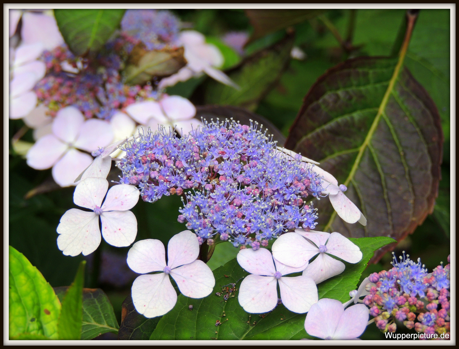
distance from camera to the lacecap hydrangea seen at (224, 181)? Round it. -> I'd estimate 8 inches.
